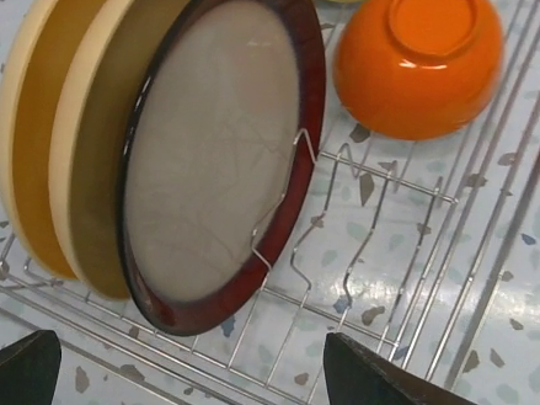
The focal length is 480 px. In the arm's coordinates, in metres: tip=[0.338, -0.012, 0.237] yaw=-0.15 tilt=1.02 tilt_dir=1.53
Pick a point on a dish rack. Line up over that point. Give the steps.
Dish rack: pixel (390, 262)
Where the gripper would land: (251, 345)
Error right in the image ≈ 0.105 m
Error up in the image ≈ 0.061 m
Image right, in the arm's axes = (cos(yaw), sin(yaw)) = (cos(-0.15), sin(-0.15)) = (0.989, -0.149)
Image up, in the arm's axes = (-sin(yaw), cos(yaw)) = (0.149, 0.989)
Move = error right × image right + error up × image up = 0.105 × (0.989, -0.149) + 0.061 × (0.149, 0.989) = (0.113, 0.045) m
New position = tip + move = (0.338, -0.012) + (0.113, 0.045) = (0.451, 0.033) m
Distance to move = √(0.113² + 0.045²) = 0.122 m
Already lined up (within 0.02 m)? 0.122 ≥ 0.02, so no
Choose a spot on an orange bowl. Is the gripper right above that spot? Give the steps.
Orange bowl: pixel (421, 47)
Where the gripper would land: (251, 345)
Error right in the image ≈ 0.116 m
Error up in the image ≈ 0.183 m
Image right, in the arm's axes = (cos(yaw), sin(yaw)) = (cos(-0.15), sin(-0.15)) = (0.989, -0.149)
Image up, in the arm's axes = (-sin(yaw), cos(yaw)) = (0.149, 0.989)
Move = error right × image right + error up × image up = 0.116 × (0.989, -0.149) + 0.183 × (0.149, 0.989) = (0.142, 0.164) m
New position = tip + move = (0.338, -0.012) + (0.142, 0.164) = (0.480, 0.152) m
Distance to move = √(0.142² + 0.164²) = 0.217 m
Lined up (within 0.02 m)? 0.217 ≥ 0.02, so no
